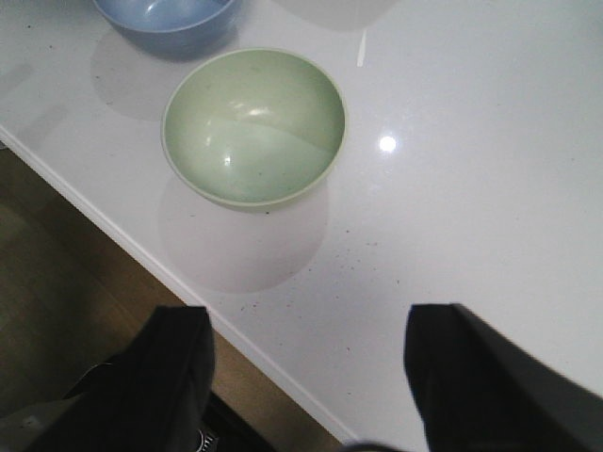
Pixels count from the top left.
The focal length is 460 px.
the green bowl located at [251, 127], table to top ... 6.3 cm.
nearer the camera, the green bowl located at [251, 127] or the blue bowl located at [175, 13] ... The green bowl.
